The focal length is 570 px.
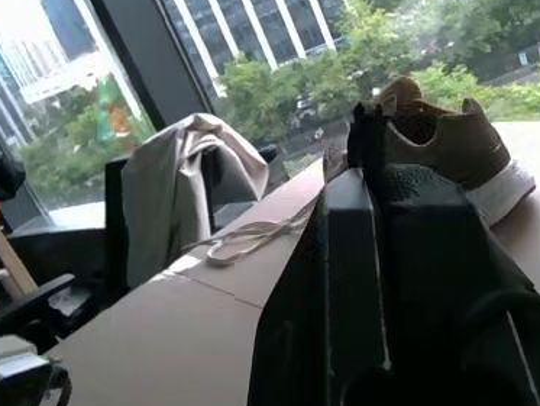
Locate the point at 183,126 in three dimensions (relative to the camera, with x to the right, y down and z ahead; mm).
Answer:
(-153, -136, 1029)

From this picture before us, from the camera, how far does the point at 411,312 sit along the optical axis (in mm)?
63

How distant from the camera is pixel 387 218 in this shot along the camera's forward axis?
2.78 inches

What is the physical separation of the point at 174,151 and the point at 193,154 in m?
0.033

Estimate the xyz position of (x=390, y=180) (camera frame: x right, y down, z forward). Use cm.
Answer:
(1.7, -0.3, 7.8)

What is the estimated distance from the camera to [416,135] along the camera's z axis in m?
0.515

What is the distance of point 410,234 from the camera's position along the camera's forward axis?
0.065 meters

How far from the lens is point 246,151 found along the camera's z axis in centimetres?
113.2

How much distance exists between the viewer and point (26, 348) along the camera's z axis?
0.915ft

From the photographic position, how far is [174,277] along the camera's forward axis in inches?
30.93

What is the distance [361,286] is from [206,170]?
38.79 inches

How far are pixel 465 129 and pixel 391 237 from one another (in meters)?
0.461

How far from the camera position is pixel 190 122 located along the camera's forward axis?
1.042 meters

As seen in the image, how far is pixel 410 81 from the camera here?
1.755 feet

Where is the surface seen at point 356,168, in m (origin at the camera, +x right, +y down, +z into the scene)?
(0.013, -0.005, 0.087)

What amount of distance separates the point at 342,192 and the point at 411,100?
0.463 meters
